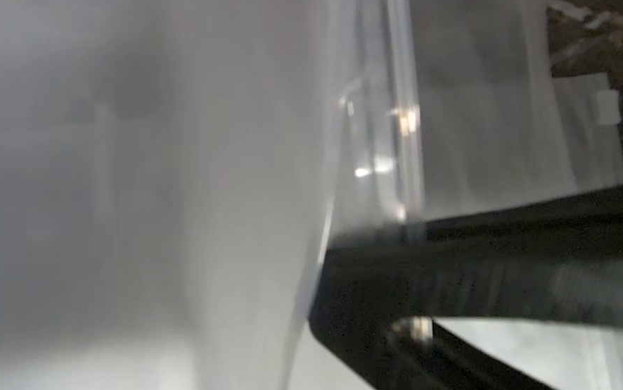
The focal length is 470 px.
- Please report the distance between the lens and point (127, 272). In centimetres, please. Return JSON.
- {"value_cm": 15.1}
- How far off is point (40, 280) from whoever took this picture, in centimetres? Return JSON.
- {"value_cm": 14.2}
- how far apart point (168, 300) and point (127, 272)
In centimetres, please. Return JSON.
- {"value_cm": 1.6}
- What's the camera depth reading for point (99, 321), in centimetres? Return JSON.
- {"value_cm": 14.7}
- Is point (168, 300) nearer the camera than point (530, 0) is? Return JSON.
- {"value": true}
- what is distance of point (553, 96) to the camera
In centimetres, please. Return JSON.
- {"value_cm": 20.2}
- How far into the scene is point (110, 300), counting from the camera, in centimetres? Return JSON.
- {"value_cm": 14.9}
